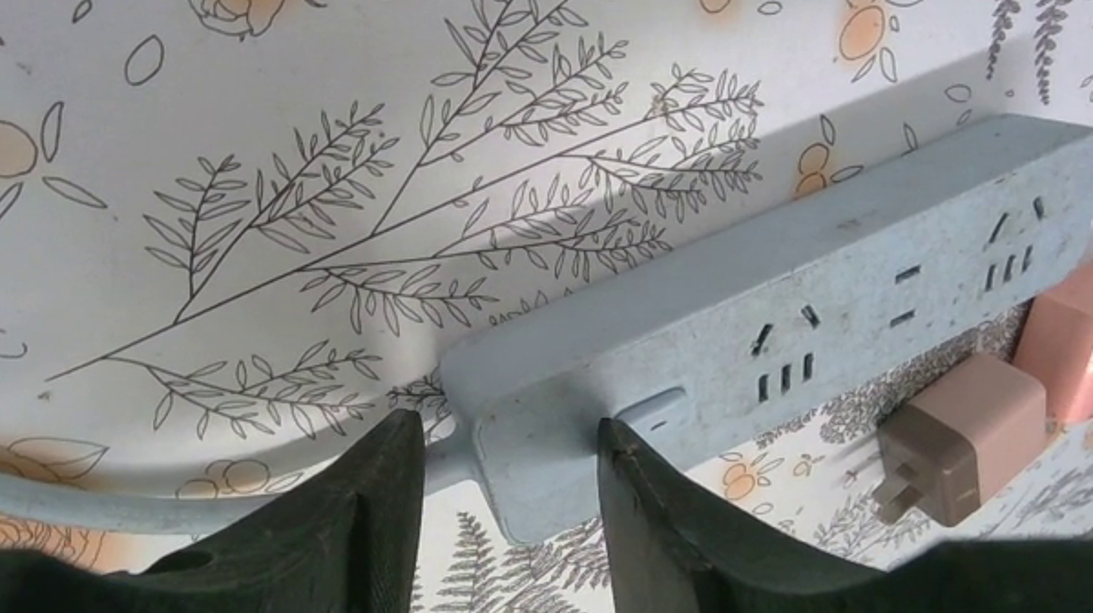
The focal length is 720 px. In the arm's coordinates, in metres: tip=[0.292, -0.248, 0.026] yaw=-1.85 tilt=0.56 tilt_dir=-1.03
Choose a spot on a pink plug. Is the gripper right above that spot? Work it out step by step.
Pink plug: pixel (1053, 351)
Spot straight below the gripper: (508, 429)
Offset right in the image ≈ 0.198 m
Offset up in the image ≈ -0.026 m (as if seen from straight overhead; perspective puts the point's pixel above the landing spot)
Image right, in the arm's axes = (cos(yaw), sin(yaw)) = (cos(-1.85), sin(-1.85)) = (-0.276, -0.961)
Image up, in the arm's axes = (-sin(yaw), cos(yaw)) = (0.961, -0.276)
Move = offset right × image right + offset up × image up = 0.198 × (-0.276, -0.961) + (-0.026) × (0.961, -0.276) = (-0.080, -0.183) m
Goal = tip + move = (0.292, -0.248) + (-0.080, -0.183) = (0.212, -0.431) m
Distance to move = √((-0.080)² + (-0.183)²) = 0.200 m
Lined up (within 0.02 m)? 0.200 ≥ 0.02, so no
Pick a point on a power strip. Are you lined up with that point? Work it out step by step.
Power strip: pixel (754, 323)
Spot straight below the gripper: (508, 429)
Offset right in the image ≈ 0.054 m
Offset up in the image ≈ 0.018 m
Image right, in the arm's axes = (cos(yaw), sin(yaw)) = (cos(-1.85), sin(-1.85)) = (-0.276, -0.961)
Image up, in the arm's axes = (-sin(yaw), cos(yaw)) = (0.961, -0.276)
Move = offset right × image right + offset up × image up = 0.054 × (-0.276, -0.961) + 0.018 × (0.961, -0.276) = (0.002, -0.057) m
Goal = tip + move = (0.292, -0.248) + (0.002, -0.057) = (0.294, -0.305) m
Distance to move = √(0.002² + (-0.057)²) = 0.057 m
Lined up (within 0.02 m)? 0.057 ≥ 0.02, so no
